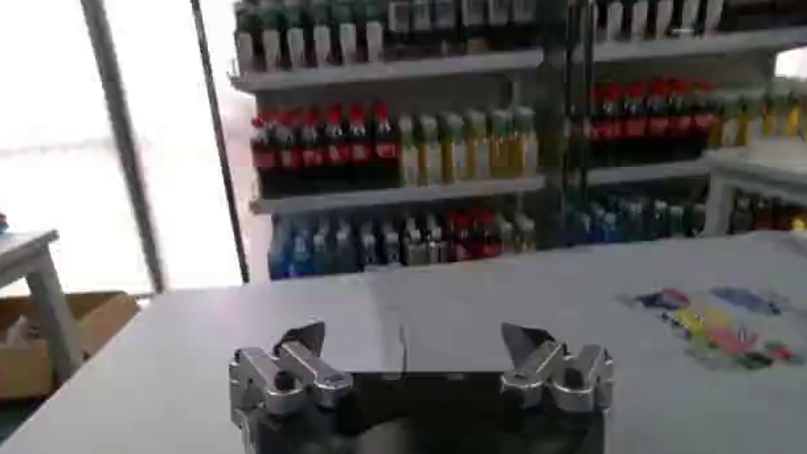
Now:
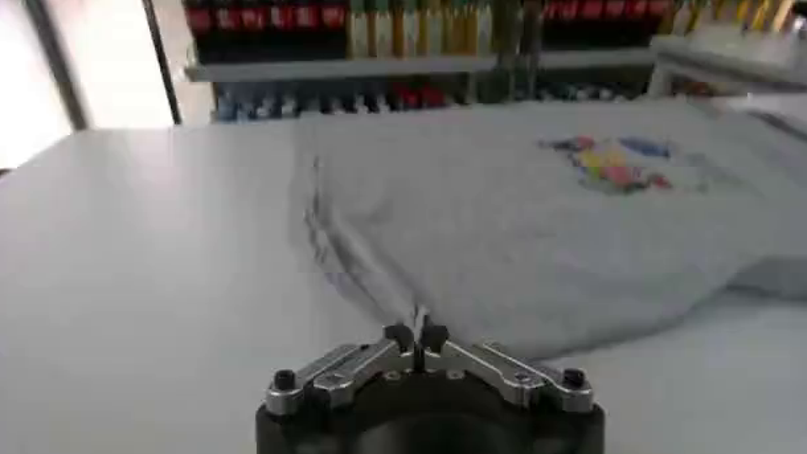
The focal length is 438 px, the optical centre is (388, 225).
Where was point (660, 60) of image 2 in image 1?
[717, 174]
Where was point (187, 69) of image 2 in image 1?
[251, 203]
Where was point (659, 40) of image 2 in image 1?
[711, 154]
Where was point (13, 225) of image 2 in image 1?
[104, 417]
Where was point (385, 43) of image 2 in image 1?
[435, 170]
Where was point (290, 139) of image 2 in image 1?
[359, 295]
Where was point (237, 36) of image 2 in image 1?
[298, 173]
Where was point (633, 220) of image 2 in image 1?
[767, 412]
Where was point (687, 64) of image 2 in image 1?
[747, 177]
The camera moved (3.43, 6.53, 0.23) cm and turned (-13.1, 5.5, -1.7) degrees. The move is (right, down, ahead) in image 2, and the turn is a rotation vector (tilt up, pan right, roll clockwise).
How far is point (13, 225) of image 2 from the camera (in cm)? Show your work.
Same point in image 1: (104, 417)
Lens distortion: small
Corrected for the turn = (104, 417) rotated by (13.1, -5.5, 1.7) degrees = (59, 307)
Parallax in y = 307 - 225 = 82 px
Pixels from centre = 307 - 225 = 82 px
Depth = (focal length × move down - pixels from centre × move ahead) / parallax = (438 × 6.53 - 82 × 0.23) / 82 = (2860.14 - 18.86) / 82 = 2841.28 / 82 = 34.6 cm
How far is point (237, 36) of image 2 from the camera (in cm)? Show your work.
Same point in image 1: (298, 173)
Lens distortion: small
Corrected for the turn = (298, 173) rotated by (13.1, -5.5, 1.7) degrees = (250, 60)
Parallax in y = 60 - 36 = 24 px
Pixels from centre = 60 - 225 = -165 px
Depth = (focal length × move down - pixels from centre × move ahead) / parallax = (438 × 6.53 - (-165) × 0.23) / 24 = (2860.14 - (-37.95)) / 24 = 2898.09 / 24 = 120.8 cm
